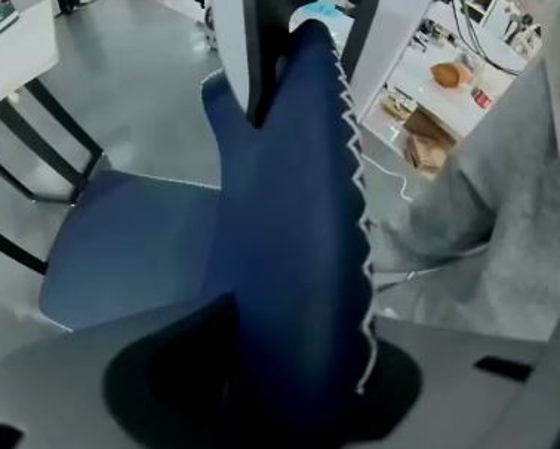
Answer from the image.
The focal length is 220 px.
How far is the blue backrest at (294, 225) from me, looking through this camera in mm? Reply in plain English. The distance between the lens and the blue backrest at (294, 225) is 85mm.
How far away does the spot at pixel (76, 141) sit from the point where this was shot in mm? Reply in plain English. Along the camera's viewing axis, the spot at pixel (76, 141) is 890mm out.
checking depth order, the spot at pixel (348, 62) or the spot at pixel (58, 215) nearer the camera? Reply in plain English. Looking at the spot at pixel (348, 62) and the spot at pixel (58, 215), what sits nearer the lens is the spot at pixel (348, 62).
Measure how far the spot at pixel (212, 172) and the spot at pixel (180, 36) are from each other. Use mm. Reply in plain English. The estimated distance from the spot at pixel (180, 36) to the spot at pixel (212, 172) is 1562mm.
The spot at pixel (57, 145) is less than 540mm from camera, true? Nope.
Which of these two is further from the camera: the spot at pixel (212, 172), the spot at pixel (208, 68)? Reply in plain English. In terms of distance to the camera, between the spot at pixel (212, 172) and the spot at pixel (208, 68) the larger belongs to the spot at pixel (208, 68).
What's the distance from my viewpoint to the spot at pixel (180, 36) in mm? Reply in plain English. Relative to the camera, the spot at pixel (180, 36) sits at a depth of 1412mm.
